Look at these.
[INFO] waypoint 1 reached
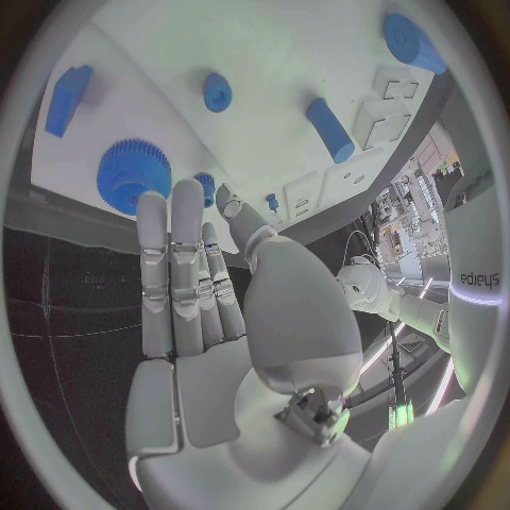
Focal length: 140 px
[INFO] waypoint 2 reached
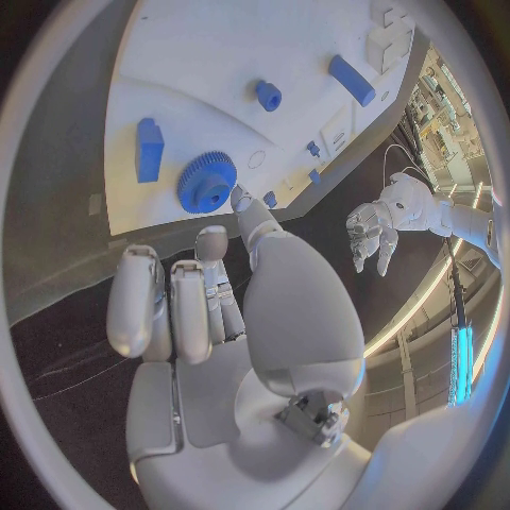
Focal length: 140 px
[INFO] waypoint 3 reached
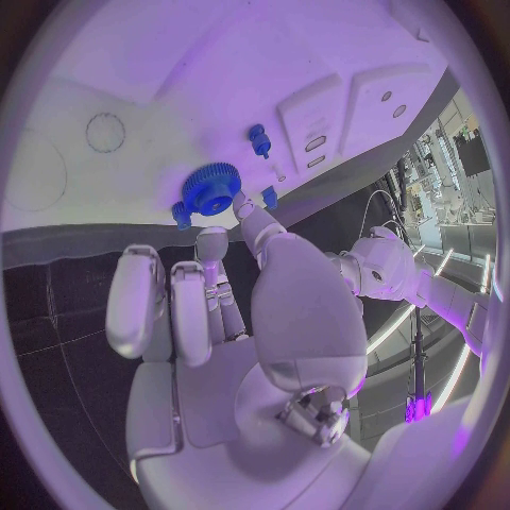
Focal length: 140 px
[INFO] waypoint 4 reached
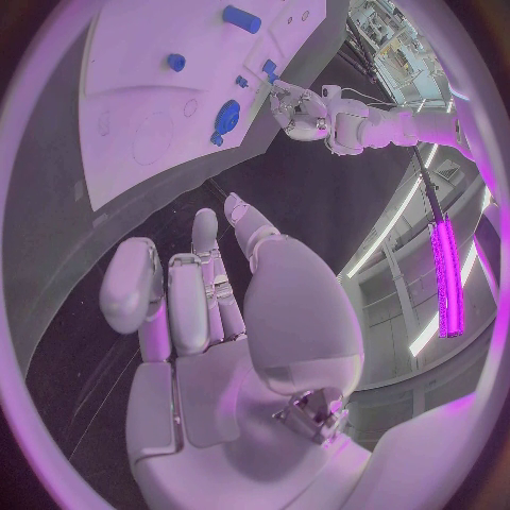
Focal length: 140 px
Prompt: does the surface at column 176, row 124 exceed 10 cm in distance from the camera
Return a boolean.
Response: true

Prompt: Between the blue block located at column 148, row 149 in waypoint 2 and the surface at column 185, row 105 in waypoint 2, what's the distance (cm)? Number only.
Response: 4

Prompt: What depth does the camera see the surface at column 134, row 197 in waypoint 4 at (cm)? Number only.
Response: 17

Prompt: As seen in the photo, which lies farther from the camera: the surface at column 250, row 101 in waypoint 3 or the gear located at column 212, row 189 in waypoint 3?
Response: gear located at column 212, row 189 in waypoint 3

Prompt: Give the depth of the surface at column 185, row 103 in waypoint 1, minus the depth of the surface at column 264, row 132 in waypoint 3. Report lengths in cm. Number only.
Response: -5

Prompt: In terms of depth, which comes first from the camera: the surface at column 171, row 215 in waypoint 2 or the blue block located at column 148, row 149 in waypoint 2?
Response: blue block located at column 148, row 149 in waypoint 2

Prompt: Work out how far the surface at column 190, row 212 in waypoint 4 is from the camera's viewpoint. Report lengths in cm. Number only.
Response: 72

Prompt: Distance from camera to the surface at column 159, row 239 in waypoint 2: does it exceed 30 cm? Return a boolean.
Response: false

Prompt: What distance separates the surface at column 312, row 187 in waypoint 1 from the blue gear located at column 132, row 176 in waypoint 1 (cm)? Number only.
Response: 22

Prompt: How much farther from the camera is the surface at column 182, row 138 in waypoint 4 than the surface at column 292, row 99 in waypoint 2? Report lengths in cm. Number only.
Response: 9

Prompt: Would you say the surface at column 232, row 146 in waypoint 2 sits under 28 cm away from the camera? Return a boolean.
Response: true

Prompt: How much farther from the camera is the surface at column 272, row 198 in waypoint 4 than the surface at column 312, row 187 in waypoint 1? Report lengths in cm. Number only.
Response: 79

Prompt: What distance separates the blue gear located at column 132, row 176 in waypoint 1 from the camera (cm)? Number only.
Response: 7

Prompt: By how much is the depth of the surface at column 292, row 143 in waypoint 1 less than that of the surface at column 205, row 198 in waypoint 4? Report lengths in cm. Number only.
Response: 69

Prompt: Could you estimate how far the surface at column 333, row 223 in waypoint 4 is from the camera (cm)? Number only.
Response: 102

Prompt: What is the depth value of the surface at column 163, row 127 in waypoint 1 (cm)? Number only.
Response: 7

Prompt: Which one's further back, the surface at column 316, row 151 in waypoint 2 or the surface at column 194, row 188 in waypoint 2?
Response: surface at column 316, row 151 in waypoint 2

